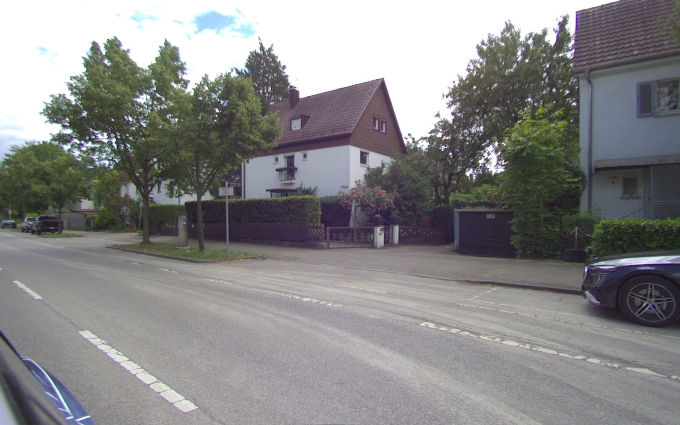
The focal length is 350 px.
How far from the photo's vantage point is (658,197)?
1130 cm

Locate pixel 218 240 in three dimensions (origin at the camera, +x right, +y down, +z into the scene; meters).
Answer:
(-6.78, 1.65, 20.60)

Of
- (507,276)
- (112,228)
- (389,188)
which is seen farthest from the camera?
(112,228)

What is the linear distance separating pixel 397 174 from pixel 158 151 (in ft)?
41.6

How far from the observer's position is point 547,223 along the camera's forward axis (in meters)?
12.4

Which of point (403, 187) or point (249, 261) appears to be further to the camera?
point (403, 187)

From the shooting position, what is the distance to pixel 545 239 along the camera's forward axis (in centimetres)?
1196

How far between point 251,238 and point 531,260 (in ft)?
42.8

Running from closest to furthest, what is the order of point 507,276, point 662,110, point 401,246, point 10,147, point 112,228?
point 507,276, point 662,110, point 401,246, point 112,228, point 10,147

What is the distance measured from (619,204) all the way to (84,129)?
22.0 m

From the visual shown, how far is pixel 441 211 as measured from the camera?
2511 centimetres

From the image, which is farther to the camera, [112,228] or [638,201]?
[112,228]

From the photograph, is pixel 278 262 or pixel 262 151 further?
pixel 262 151

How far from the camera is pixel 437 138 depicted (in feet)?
85.5

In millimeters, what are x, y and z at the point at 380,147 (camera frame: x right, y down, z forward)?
(3229, -4439, 25099)

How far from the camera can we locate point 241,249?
16146 mm

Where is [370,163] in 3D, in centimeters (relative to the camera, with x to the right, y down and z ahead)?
(246, -319, 2416)

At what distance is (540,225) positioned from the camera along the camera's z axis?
12.2 meters

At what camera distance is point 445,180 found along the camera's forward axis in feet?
95.6

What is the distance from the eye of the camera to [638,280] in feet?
16.2

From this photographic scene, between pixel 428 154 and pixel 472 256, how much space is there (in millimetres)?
15573

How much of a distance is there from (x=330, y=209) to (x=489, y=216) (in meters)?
8.28

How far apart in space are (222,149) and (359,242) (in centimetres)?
908
